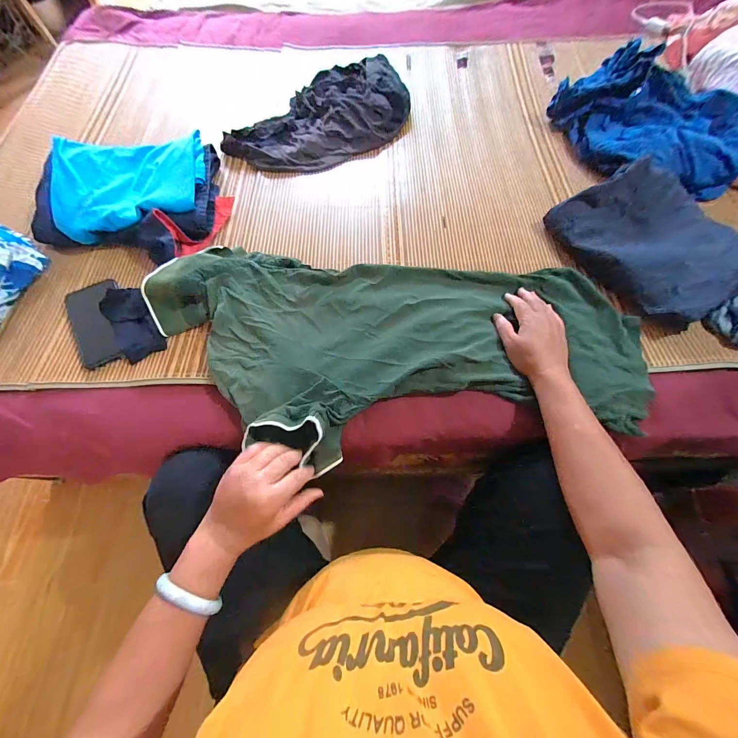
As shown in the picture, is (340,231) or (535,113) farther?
(535,113)

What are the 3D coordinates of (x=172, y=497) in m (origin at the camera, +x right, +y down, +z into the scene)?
(-0.270, 0.176, 0.426)

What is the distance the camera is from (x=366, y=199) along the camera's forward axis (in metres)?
0.62

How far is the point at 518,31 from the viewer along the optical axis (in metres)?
0.89

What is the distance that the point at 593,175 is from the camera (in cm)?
66.3

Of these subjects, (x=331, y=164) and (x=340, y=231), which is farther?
(x=331, y=164)

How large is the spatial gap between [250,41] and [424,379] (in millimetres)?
1087

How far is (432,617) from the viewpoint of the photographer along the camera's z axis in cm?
25.8

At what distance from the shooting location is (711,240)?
1.633ft

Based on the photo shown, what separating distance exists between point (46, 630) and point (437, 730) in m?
1.04

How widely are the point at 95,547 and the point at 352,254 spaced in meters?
0.94

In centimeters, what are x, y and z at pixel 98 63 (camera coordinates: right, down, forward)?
(-67.1, -75.8, 77.2)

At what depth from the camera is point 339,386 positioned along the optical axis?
0.44 metres

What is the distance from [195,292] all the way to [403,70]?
81.9cm

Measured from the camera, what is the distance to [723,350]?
0.46 m

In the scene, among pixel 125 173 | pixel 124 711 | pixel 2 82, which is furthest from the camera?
pixel 2 82

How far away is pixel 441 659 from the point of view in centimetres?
22.3

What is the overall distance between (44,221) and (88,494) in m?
0.66

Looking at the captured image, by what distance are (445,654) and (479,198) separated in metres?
0.71

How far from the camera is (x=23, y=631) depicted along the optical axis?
2.386 ft

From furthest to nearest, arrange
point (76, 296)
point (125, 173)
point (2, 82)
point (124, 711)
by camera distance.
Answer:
point (2, 82)
point (125, 173)
point (76, 296)
point (124, 711)

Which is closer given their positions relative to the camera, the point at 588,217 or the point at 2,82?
the point at 588,217

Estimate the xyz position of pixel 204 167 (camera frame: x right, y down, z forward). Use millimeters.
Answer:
(-310, -379, 584)
